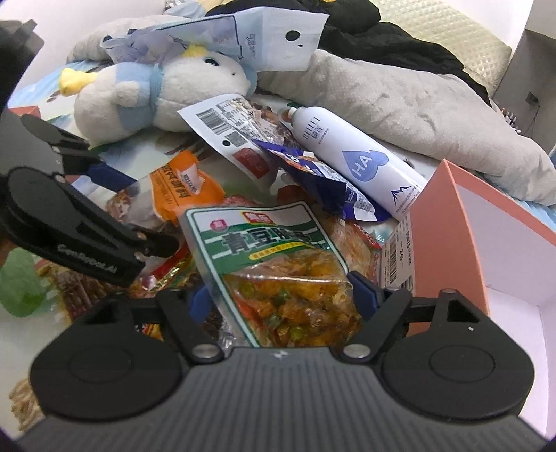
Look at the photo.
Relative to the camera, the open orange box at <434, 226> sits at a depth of 0.159 metres.
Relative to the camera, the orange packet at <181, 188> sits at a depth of 0.203 metres.
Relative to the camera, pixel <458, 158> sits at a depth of 0.375 metres.
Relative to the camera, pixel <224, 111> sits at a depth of 0.253 metres.
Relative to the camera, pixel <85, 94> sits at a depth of 0.203 metres.
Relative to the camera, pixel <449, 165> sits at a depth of 0.172 metres.
